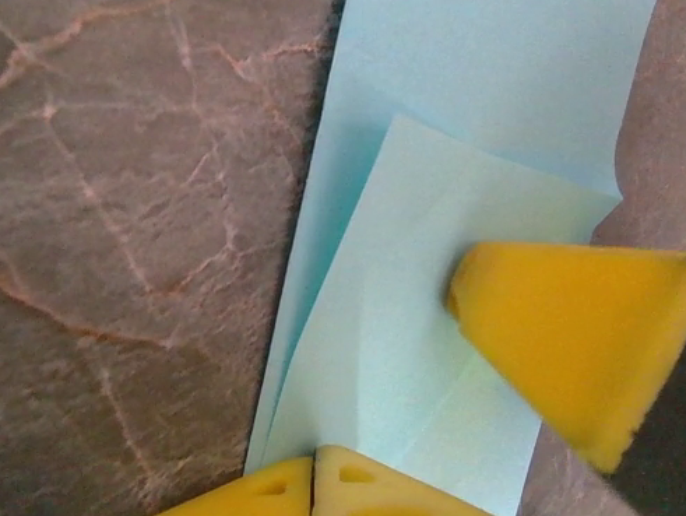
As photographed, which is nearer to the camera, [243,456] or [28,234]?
[28,234]

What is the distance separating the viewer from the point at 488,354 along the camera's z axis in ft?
0.31

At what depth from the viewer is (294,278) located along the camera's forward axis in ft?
0.26

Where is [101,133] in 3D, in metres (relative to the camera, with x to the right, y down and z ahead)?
(-0.026, -0.013, 0.057)

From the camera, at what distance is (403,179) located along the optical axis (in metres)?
0.09

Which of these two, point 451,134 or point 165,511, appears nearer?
point 165,511

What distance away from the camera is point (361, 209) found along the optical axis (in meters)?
0.09

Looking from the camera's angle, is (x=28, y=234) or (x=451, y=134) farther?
(x=451, y=134)

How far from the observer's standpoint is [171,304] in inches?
2.65

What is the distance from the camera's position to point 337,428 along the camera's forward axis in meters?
0.09

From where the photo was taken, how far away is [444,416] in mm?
113

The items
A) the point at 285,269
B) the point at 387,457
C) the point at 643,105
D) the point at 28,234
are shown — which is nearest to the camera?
the point at 28,234

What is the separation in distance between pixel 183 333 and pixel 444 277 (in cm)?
5.2

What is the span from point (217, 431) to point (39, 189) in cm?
4.1

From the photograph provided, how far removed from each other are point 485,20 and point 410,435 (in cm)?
7.7

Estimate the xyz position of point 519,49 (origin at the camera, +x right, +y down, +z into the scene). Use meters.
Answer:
(0.032, -0.038, 0.104)

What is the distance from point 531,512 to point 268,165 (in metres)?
0.14

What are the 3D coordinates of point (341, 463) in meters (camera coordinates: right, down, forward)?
(0.000, 0.031, 0.083)

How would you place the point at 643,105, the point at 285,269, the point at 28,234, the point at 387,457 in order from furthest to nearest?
1. the point at 643,105
2. the point at 387,457
3. the point at 285,269
4. the point at 28,234

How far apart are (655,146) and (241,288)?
0.453ft

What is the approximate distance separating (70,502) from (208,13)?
60 mm

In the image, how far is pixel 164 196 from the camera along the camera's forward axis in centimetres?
6.4

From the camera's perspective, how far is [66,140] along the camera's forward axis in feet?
0.18
